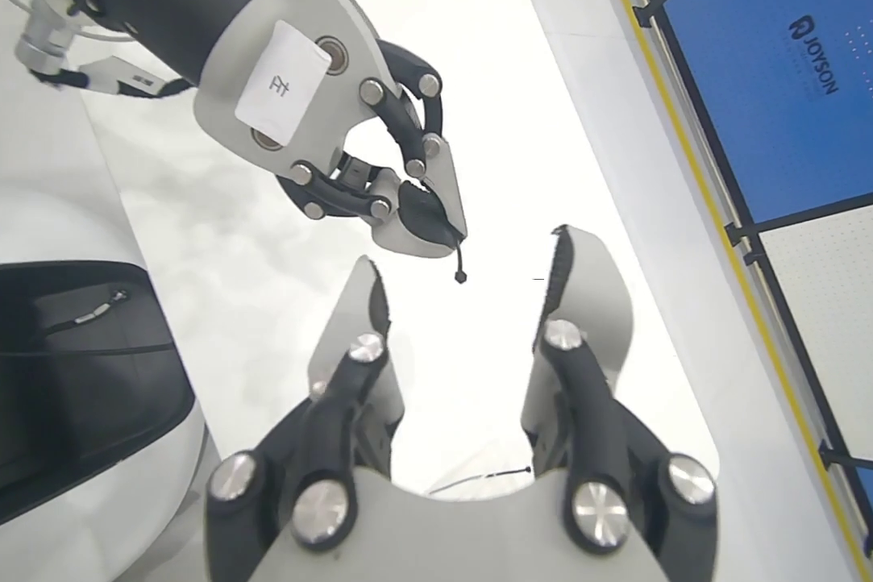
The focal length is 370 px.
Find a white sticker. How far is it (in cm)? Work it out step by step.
Position in the image: (289, 71)
Endpoints: (257, 130), (307, 37)
Span in the image = √((307 - 257)² + (130 - 37)²) = 106 px
Real span ≈ 3.7 cm
Distance from the camera = focal length × real span / span in the image = 370 × 3.7 / 106 = 12.9 cm
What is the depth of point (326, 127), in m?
0.14
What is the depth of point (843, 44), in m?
1.59
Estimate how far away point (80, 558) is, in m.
0.44
